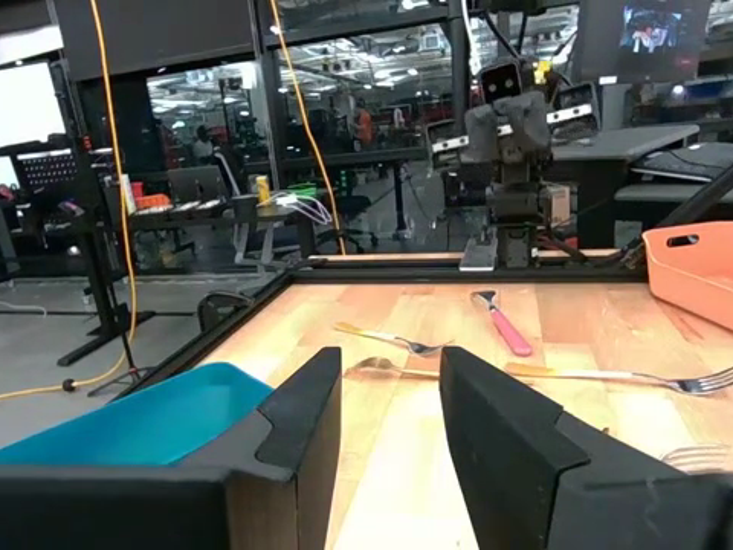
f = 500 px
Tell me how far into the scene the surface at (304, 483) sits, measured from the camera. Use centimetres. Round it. 6 centimetres
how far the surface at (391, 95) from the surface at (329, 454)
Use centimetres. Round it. 363 centimetres
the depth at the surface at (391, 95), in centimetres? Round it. 348 centimetres
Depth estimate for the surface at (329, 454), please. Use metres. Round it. 0.08 metres
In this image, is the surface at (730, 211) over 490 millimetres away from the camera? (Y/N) Y
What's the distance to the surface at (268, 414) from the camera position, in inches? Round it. 3 inches
